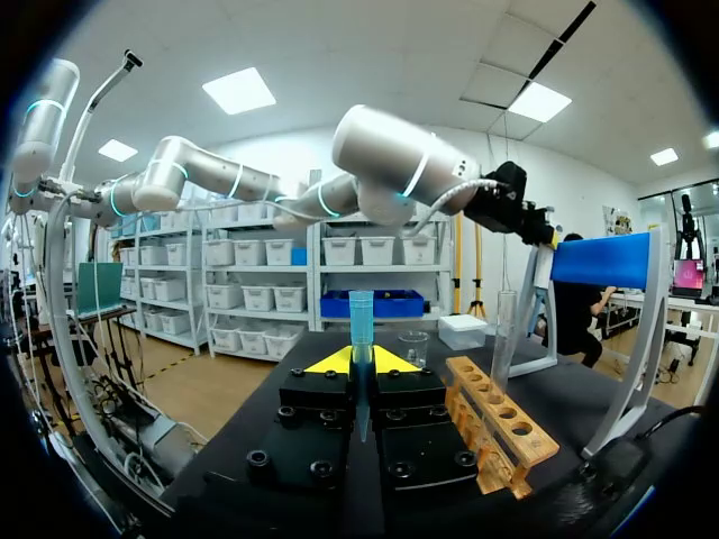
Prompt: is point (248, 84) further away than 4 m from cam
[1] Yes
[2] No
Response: [2]

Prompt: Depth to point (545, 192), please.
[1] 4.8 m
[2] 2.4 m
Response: [2]

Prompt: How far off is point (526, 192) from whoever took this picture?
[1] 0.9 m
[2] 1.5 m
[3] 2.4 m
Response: [3]

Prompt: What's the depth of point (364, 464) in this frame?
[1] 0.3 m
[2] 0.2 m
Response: [2]

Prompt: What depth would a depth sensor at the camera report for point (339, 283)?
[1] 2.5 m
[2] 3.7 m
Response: [1]

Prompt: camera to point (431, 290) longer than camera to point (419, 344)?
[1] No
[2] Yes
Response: [2]

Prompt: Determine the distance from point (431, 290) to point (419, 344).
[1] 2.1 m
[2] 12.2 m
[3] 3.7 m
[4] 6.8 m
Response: [1]

